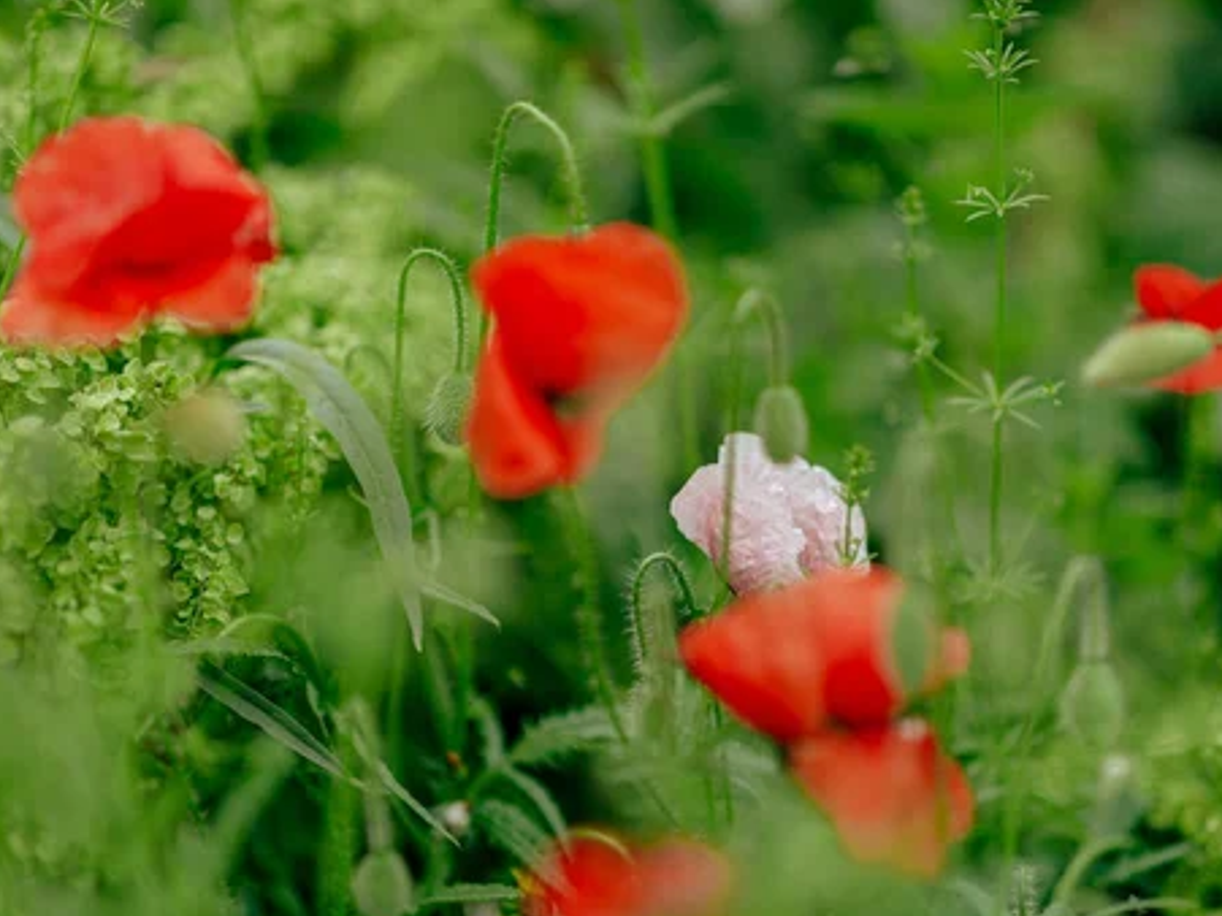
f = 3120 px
Question: I wonder if the out-of-focus red flower at [844, 708] is further away from the camera than the thin green stalk at [1001, 310]. True or false?
Answer: false

Question: The poppy stem at [589, 611] is how far from the camera?
Answer: The camera is 859 millimetres from the poppy stem at [589, 611].

Question: distance from camera to the red poppy flower at [814, 654]?
Answer: It's roughly 718 millimetres from the lens.

Question: Let me know the depth of the small green leaflet at [356, 453].
Answer: I'd estimate 849 millimetres.

Question: Report the depth value at pixel [657, 719].
Answer: 822 millimetres, roughly.

Question: What's nearer the camera in this picture, pixel [323, 215] or pixel [60, 771]?
Answer: Going with pixel [60, 771].

Question: does pixel [781, 895] sit further than 300 millimetres away from the lens
True or false?
Answer: true

